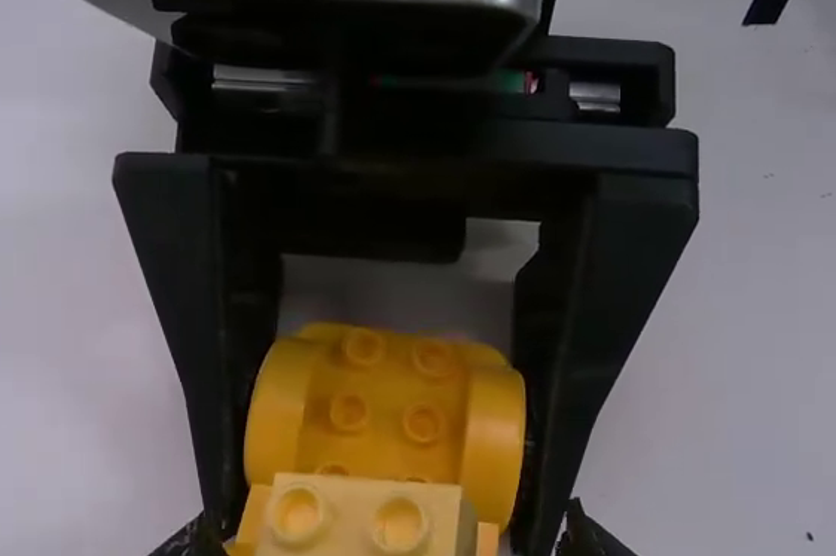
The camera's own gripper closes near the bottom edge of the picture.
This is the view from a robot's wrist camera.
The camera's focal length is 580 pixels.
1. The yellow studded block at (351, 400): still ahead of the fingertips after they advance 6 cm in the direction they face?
No
